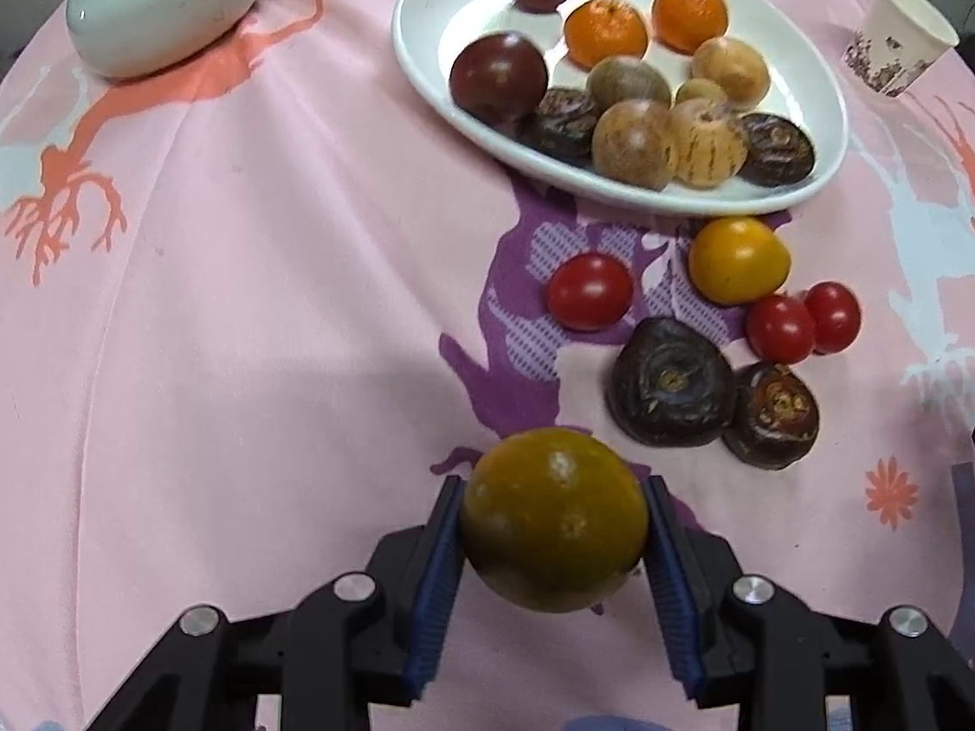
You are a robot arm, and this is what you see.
### Tell me whether the greenish-orange round fruit seen at (554,518) has to head closer to the camera or farther from the camera to reach the yellow tomato seen at (739,260).
farther

### Down or up: in the picture, where is the yellow tomato seen at (739,260) compared with the greenish-orange round fruit seen at (554,518)?
up

### in this photo, which way does the greenish-orange round fruit seen at (554,518) have to slide to end up at the yellow tomato seen at (739,260): right or left?
right

### Is the greenish-orange round fruit seen at (554,518) less than 8 cm wide? Reply YES or NO.
YES

